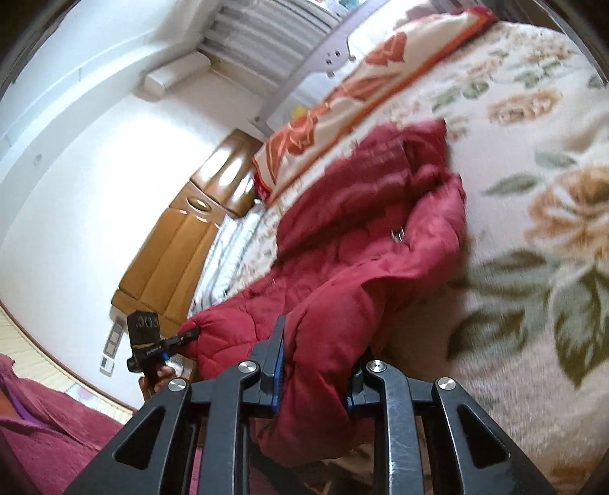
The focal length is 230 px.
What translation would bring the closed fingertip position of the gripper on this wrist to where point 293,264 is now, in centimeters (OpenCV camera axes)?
(-3.3, -2.7, 33.5)

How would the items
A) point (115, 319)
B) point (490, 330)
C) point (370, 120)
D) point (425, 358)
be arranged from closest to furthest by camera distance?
point (490, 330), point (425, 358), point (370, 120), point (115, 319)

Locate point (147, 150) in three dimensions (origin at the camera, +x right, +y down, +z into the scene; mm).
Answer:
(-1183, -803, 1280)

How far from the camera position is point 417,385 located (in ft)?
0.24

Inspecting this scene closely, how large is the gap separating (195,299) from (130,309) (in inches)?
15.92

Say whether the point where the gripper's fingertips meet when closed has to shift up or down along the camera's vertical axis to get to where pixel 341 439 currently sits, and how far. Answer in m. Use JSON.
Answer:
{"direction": "down", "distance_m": 0.041}

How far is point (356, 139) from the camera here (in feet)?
2.42

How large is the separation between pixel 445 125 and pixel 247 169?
5.268 feet

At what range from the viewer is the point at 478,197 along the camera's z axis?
0.739 ft

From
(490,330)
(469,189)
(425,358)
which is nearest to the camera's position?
(490,330)

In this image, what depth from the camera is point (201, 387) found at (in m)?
0.07

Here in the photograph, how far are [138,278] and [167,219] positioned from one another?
0.42 m

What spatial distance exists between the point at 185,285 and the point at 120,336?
53.1cm

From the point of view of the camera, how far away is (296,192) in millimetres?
939

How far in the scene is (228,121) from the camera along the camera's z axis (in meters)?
1.73

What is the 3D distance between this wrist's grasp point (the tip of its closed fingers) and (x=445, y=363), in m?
0.13

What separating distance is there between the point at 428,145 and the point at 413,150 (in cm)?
2.5

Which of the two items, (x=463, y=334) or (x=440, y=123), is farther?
(x=440, y=123)

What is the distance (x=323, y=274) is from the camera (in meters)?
0.36

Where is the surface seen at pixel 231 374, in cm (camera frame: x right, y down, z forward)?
(-2.7, 4.1, 7.3)

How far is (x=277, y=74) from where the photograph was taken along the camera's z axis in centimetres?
175.8

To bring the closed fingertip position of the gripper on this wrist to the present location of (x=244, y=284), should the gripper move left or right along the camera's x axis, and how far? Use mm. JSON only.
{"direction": "left", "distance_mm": 234}

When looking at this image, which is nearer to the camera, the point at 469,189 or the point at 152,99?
the point at 469,189

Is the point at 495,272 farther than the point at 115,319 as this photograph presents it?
No

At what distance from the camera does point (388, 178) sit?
309 mm

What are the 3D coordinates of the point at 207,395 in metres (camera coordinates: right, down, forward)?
(-0.035, 0.047, 0.066)

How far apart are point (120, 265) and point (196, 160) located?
0.93m
